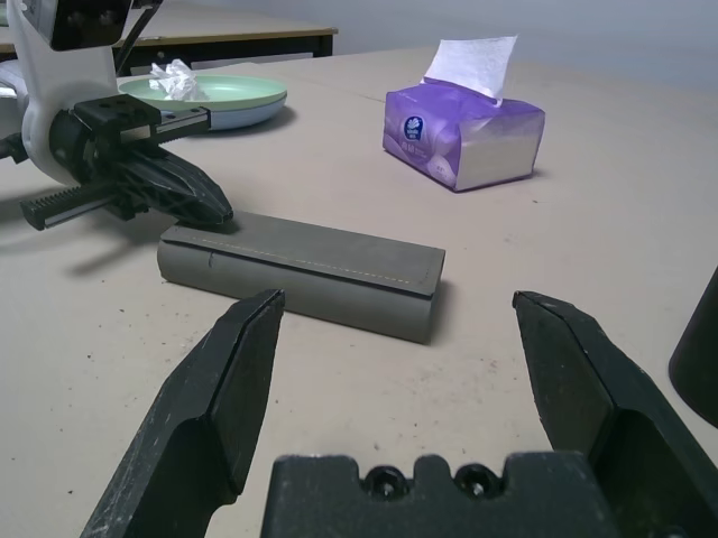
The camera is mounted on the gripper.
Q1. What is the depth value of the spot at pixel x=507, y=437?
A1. roughly 0.180 m

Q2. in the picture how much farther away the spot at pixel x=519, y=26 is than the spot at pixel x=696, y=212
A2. roughly 1.013 m

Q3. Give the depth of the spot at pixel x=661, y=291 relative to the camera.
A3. roughly 0.278 m

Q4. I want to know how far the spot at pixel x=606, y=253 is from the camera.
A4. roughly 0.313 m

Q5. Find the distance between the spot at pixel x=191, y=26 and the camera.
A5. roughly 1.331 m

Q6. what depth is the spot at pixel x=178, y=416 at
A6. roughly 0.075 m

